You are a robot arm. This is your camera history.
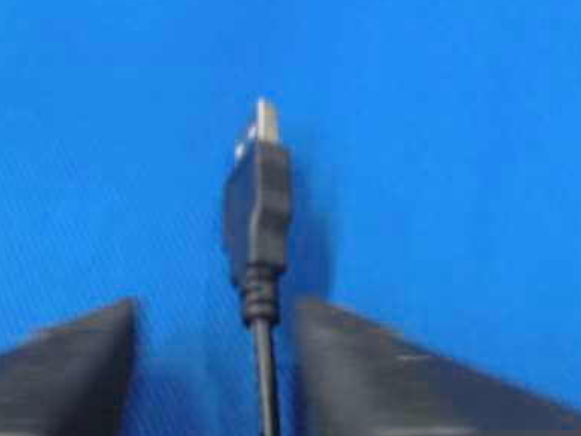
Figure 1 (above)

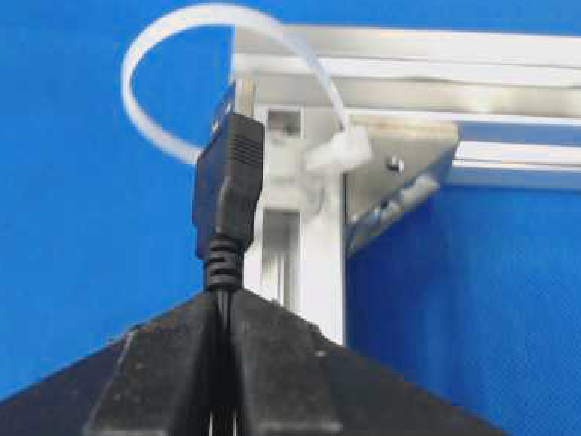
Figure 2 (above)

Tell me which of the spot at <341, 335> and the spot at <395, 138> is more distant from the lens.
spot at <395, 138>
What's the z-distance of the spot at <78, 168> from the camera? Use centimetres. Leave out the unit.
27.0
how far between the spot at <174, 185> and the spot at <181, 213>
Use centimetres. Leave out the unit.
1.0
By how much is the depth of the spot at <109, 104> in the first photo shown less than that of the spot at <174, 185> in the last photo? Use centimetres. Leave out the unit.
6.2
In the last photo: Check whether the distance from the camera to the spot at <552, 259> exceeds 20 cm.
yes
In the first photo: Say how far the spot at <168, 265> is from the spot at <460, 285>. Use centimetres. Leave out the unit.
5.5
